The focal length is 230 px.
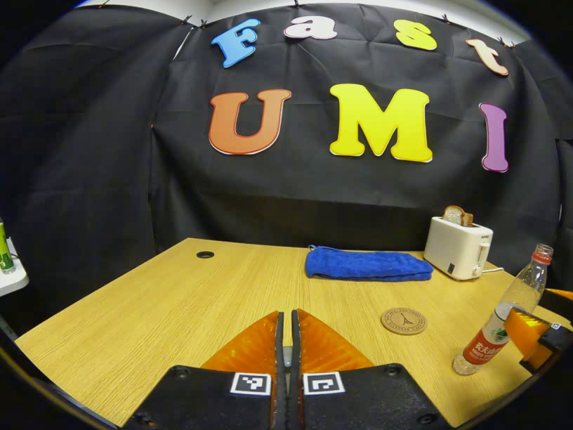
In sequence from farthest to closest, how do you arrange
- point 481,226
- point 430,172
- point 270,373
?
1. point 430,172
2. point 481,226
3. point 270,373

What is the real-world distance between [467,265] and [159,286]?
75.5 cm

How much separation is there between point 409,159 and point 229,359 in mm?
746

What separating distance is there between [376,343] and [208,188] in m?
0.72

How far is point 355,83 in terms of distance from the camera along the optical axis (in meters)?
0.64

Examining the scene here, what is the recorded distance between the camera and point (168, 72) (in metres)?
0.75

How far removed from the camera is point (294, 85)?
0.70 metres

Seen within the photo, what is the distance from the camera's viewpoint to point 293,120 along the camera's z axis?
70.1cm

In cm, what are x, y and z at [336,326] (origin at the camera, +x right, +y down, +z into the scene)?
(8.4, 21.2, 32.9)

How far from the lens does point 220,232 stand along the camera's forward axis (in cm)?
78.1

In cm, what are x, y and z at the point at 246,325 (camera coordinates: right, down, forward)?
(-6.6, 20.6, 32.5)

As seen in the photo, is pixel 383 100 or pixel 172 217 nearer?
pixel 383 100

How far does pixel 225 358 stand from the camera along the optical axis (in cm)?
8.5

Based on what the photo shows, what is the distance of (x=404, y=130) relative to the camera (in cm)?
61.8

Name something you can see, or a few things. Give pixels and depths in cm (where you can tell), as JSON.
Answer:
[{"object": "water bottle", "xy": [503, 315]}, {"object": "blue towel", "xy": [366, 265], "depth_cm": 52.6}]

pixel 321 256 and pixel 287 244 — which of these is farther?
pixel 287 244

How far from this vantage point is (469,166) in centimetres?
57.5

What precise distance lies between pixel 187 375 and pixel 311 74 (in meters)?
0.92
